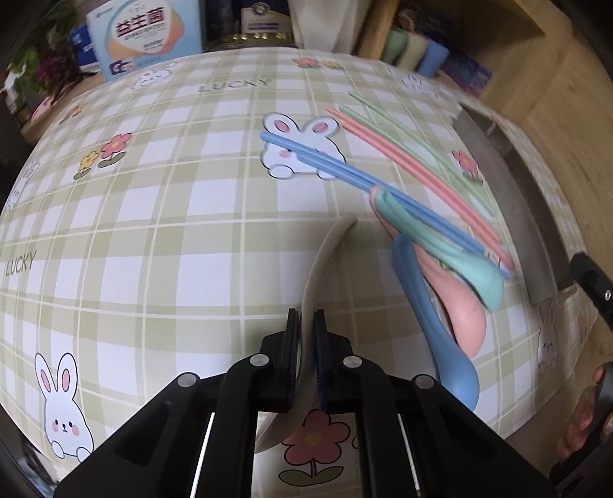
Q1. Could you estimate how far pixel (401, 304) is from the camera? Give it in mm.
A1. 144 mm

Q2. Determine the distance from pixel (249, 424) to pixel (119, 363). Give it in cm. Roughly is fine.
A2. 12 cm

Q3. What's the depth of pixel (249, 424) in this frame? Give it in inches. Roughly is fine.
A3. 2 in

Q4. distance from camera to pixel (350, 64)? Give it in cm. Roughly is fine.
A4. 30 cm

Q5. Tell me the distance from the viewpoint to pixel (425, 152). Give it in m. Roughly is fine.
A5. 0.22 m

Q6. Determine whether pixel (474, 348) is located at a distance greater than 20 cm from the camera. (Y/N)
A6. N

